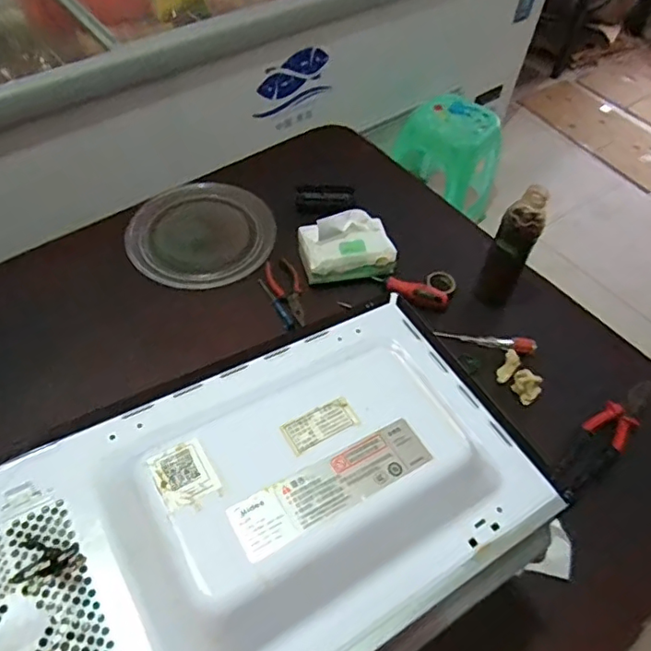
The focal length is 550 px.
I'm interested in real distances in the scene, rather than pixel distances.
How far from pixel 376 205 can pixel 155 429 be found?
0.727 meters

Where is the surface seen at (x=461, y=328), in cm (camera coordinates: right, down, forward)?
(22.1, 0.5, 89.5)

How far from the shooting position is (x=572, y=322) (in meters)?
0.866

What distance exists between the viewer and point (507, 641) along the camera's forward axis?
594 mm

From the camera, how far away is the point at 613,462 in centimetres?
73.6

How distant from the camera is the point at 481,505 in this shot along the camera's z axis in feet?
1.325

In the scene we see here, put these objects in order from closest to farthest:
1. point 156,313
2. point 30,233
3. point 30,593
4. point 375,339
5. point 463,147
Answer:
point 30,593, point 375,339, point 156,313, point 30,233, point 463,147

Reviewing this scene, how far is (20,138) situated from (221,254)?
0.785 m

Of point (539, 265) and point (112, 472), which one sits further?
point (539, 265)

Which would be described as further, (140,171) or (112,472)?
(140,171)

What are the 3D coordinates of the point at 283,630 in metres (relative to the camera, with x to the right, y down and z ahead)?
(-0.025, 0.181, 0.327)

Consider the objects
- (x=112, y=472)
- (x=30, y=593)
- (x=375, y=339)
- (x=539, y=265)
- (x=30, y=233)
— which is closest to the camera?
(x=30, y=593)

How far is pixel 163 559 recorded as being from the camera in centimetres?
33.5

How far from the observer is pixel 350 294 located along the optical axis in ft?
2.893

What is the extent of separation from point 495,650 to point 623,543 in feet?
0.780

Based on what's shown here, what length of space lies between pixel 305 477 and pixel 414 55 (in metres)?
1.850

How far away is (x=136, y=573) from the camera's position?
1.113ft

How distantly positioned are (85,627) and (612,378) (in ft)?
2.421

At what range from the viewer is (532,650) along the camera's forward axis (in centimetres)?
59.8

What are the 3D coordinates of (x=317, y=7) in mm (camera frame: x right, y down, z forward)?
(-22, -891, 1543)

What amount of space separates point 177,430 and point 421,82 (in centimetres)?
183.7

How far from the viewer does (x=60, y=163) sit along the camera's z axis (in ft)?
4.722

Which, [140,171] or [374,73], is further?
[374,73]
